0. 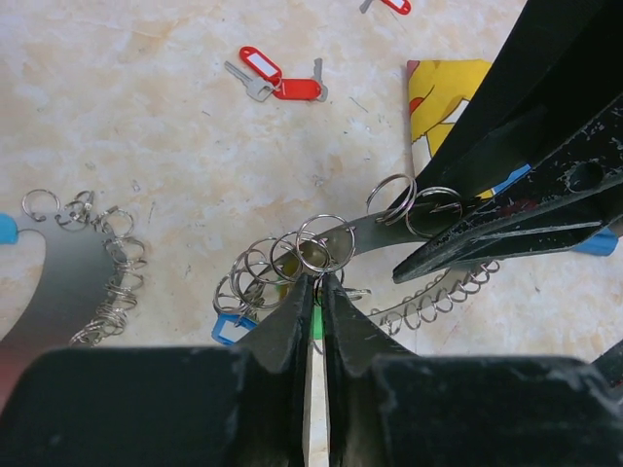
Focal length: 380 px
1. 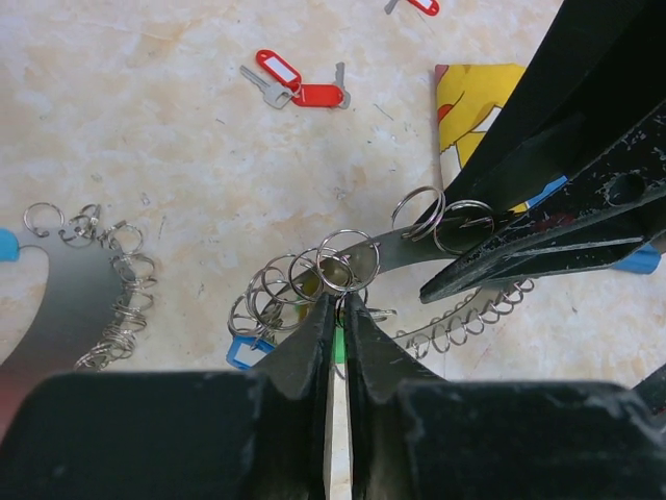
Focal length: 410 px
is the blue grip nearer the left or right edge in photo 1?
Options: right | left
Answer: left
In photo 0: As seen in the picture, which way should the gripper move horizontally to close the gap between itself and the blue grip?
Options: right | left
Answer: left
